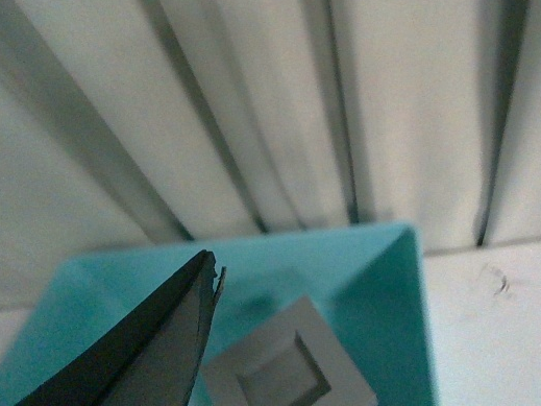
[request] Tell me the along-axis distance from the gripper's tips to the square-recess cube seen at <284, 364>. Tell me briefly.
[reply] Approx. 93 mm.
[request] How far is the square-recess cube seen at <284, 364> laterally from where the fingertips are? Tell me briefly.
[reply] 40 mm to the left, roughly.
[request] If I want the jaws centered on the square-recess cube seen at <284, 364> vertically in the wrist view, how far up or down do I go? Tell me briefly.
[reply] 184 mm down in the tool frame.
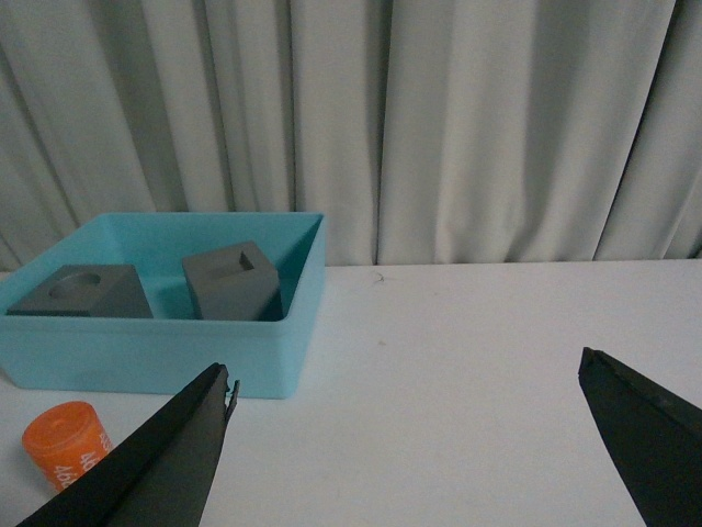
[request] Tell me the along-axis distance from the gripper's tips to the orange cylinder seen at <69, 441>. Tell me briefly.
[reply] Approx. 126 mm.
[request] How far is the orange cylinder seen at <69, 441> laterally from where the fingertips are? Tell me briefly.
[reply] 207 mm to the left, roughly.
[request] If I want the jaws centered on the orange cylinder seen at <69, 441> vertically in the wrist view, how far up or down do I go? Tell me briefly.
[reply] 189 mm down in the tool frame.
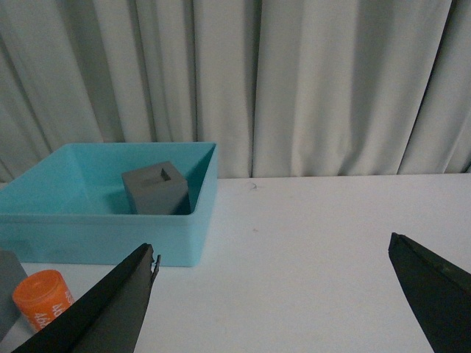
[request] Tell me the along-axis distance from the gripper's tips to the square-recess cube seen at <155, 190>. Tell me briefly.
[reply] Approx. 324 mm.
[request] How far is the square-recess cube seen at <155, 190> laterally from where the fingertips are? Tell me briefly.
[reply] 138 mm to the left, roughly.
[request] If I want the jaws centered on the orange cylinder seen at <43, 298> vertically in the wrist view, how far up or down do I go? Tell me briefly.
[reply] 189 mm down in the tool frame.
